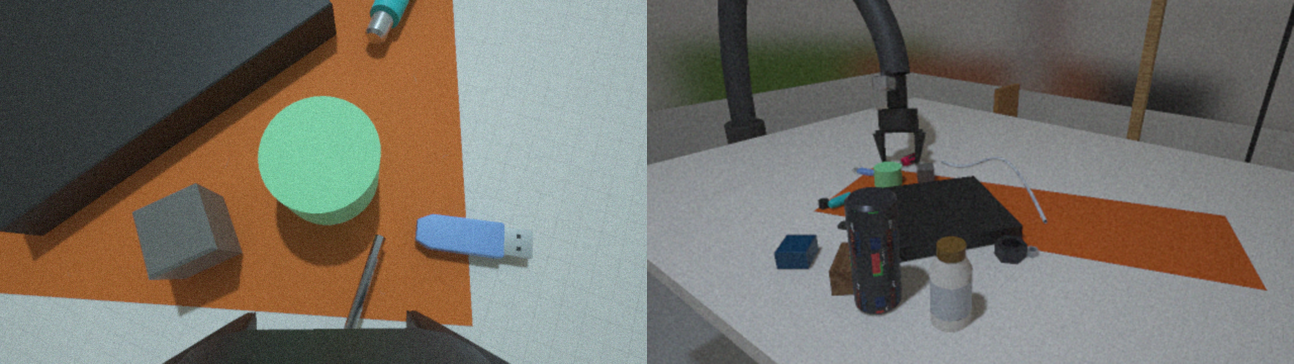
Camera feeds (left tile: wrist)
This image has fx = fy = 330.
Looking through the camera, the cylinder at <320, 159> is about 134mm away.
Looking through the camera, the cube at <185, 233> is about 137mm away.
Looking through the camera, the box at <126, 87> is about 168mm away.
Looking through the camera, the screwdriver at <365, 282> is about 140mm away.
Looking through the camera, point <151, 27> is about 176mm away.
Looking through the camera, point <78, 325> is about 165mm away.
